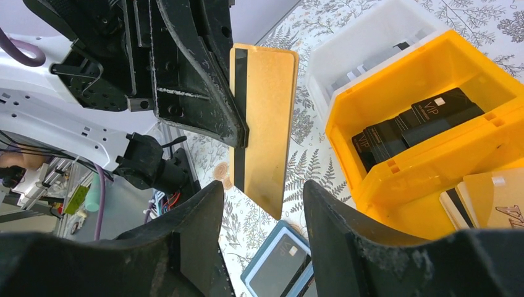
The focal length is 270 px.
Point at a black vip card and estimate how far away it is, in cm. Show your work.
Pixel: (284, 265)
Edge pixels: (265, 260), (295, 282)
Apparent size = sqrt((295 - 265)^2 + (282 - 260)^2) = 37 px
True size ≈ 5.1 cm
Distance = focal length * true size / apparent size = 270 * 5.1 / 37 = 37.2 cm
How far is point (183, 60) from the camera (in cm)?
18.3
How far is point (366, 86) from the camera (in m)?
0.32
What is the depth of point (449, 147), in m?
0.23
